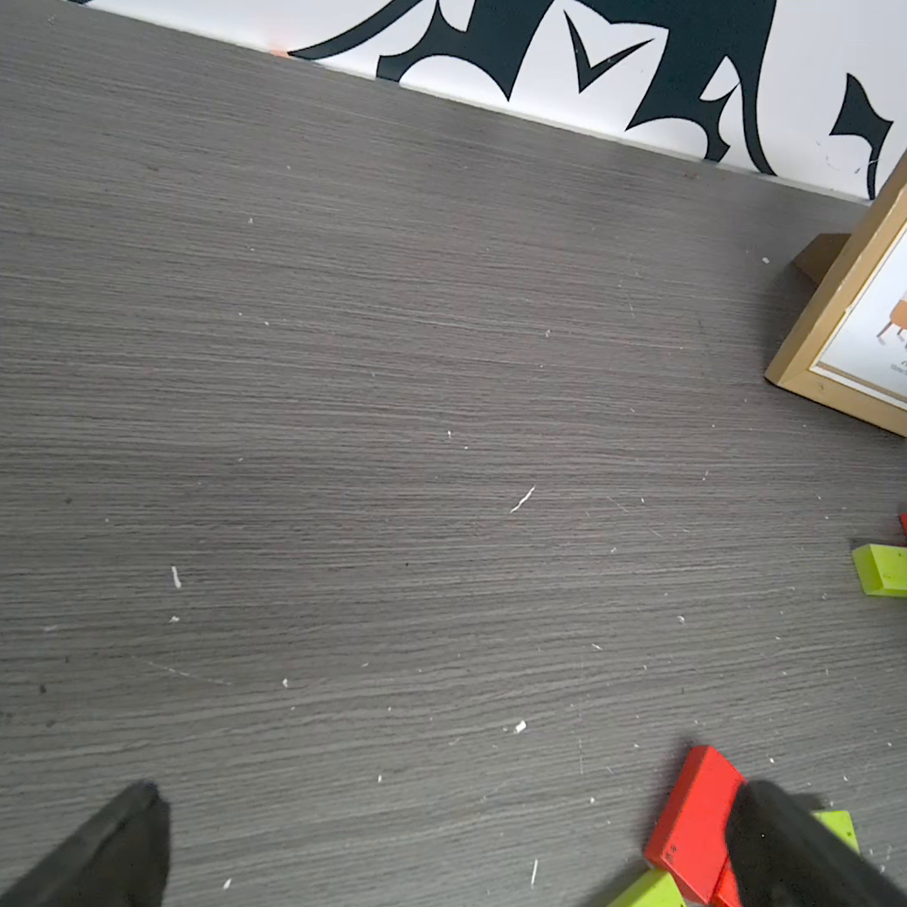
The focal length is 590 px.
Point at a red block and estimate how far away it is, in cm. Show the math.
Location: (688, 841)
Edges: (675, 879), (728, 762)
Size in pixels = √((728 - 675)² + (879 - 762)²) = 128 px
Actual size ≈ 6.0 cm
Distance from the camera = focal length · actual size / size in pixels = 590 · 6.0 / 128 = 27.7 cm
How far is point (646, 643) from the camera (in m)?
0.327
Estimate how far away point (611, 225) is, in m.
0.481
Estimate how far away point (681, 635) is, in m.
0.336
